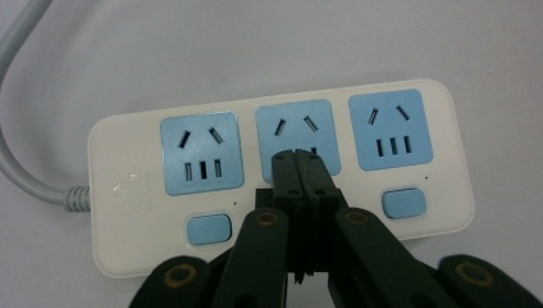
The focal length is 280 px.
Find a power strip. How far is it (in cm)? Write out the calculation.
Location: (179, 158)
Opposite edges: (92, 200), (461, 150)
Size in pixels = sqrt((461 - 92)^2 + (200 - 150)^2) = 372 px
Actual size ≈ 16.8 cm
Distance = focal length * actual size / size in pixels = 280 * 16.8 / 372 = 12.6 cm
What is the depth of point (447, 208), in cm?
12.5
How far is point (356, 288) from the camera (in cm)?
6.0
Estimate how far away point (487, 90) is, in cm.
16.3
